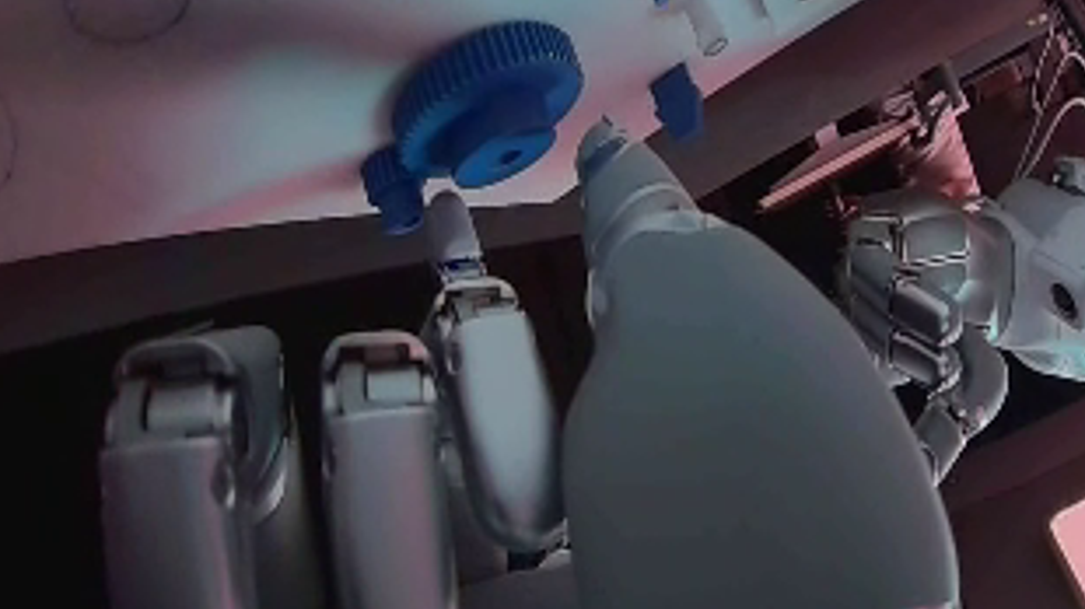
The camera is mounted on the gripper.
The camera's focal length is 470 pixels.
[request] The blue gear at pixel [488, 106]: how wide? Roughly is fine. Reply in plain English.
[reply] The real width of the blue gear at pixel [488, 106] is roughly 5 centimeters.
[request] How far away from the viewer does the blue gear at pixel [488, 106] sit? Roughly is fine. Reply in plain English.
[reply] The camera is separated from the blue gear at pixel [488, 106] by 13 centimeters.
